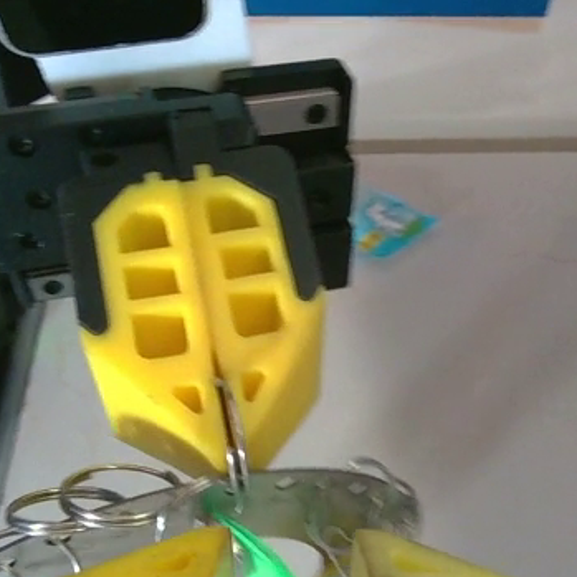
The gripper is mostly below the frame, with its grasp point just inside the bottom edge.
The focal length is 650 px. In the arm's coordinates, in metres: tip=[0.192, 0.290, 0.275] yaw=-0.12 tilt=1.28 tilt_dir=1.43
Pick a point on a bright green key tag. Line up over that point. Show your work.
Bright green key tag: pixel (265, 567)
Going straight down, the gripper lands: below the picture
Offset right in the picture ≈ -0.003 m
Offset up in the picture ≈ 0.011 m
Picture right, in the arm's axes = (cos(yaw), sin(yaw)) = (cos(-0.12), sin(-0.12)) = (0.993, -0.120)
Picture up, in the arm's axes = (-sin(yaw), cos(yaw)) = (0.120, 0.993)
Move = offset right × picture right + offset up × picture up = -0.003 × (0.993, -0.120) + 0.011 × (0.120, 0.993) = (-0.002, 0.011) m
Target = tip + move = (0.192, 0.290) + (-0.002, 0.011) = (0.190, 0.301) m
Length of the move = √((-0.002)² + 0.011²) = 0.011 m
Lined up to begin with (within 0.02 m)? 0.011 < 0.02, so yes
